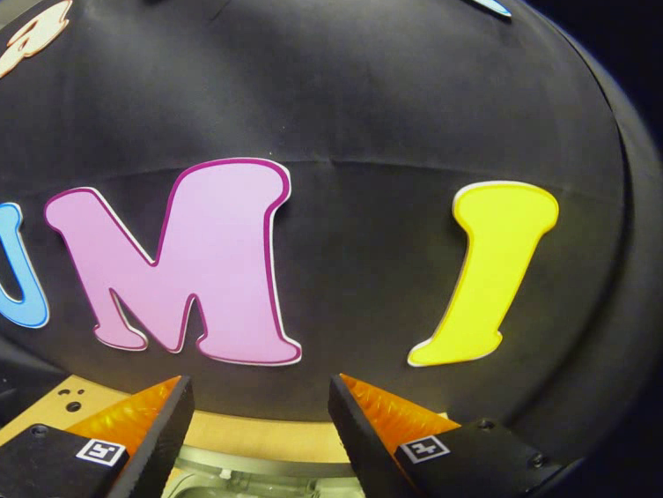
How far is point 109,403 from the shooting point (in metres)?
0.480

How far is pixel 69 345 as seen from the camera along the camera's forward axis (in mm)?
360

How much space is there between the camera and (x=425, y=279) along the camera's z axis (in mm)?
309

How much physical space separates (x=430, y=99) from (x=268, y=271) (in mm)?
270

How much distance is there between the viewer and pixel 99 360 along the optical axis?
380 mm

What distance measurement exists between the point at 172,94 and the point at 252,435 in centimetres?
70.8

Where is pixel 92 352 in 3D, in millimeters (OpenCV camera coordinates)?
(-444, 229, 365)

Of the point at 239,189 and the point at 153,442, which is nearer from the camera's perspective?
the point at 153,442

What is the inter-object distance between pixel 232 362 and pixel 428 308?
0.919 feet

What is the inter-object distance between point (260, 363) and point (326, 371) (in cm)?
9.5

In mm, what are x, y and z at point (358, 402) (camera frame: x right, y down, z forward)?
(17, 78, 112)

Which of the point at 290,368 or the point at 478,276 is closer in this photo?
the point at 478,276

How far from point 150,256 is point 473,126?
399 millimetres

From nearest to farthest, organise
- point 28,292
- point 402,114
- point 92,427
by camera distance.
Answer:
1. point 92,427
2. point 402,114
3. point 28,292

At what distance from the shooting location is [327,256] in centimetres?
29.3

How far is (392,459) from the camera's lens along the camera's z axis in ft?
0.213

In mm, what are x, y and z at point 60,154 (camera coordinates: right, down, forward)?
(-331, -151, 217)

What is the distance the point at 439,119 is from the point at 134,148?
0.320 m

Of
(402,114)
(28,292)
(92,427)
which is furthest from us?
(28,292)

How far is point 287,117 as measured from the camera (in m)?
0.238

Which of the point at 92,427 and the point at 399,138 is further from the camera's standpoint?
the point at 399,138

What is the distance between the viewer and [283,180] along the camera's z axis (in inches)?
10.19

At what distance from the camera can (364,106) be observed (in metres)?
0.237
